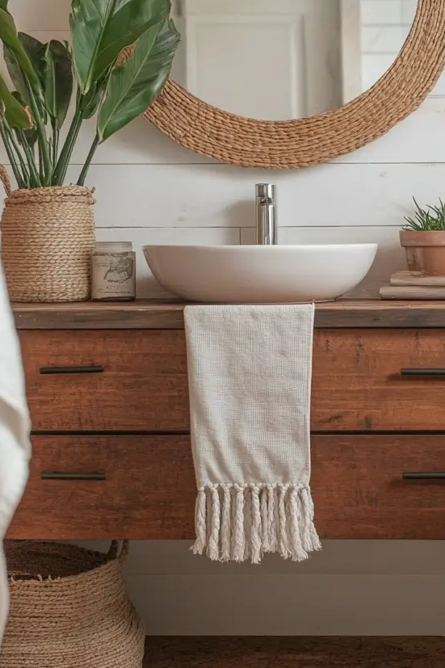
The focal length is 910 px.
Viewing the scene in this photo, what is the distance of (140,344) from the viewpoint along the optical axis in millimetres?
1565

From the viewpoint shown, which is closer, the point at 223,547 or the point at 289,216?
the point at 223,547

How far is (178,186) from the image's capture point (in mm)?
2001

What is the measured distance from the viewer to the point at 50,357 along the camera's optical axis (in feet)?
5.17

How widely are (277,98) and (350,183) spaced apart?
24 cm

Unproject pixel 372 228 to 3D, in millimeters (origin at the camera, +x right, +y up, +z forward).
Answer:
(332, 234, 1992)

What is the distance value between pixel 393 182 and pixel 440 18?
36 centimetres

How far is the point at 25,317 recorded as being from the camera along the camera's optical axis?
157 cm

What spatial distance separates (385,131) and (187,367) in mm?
735

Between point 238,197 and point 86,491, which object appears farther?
point 238,197

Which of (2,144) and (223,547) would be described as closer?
(223,547)

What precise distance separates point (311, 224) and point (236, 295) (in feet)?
1.59

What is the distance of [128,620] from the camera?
173 cm

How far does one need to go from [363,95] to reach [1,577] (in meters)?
1.44

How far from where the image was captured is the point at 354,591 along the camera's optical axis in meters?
2.05

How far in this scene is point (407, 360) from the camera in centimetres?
154

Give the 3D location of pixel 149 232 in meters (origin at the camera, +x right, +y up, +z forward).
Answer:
(-0.16, 0.22, 2.01)

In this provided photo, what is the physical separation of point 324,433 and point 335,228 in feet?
1.97

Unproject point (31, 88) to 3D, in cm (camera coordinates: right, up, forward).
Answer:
(-35, 46, 170)

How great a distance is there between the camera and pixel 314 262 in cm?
155

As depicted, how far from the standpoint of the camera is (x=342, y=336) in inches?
60.5
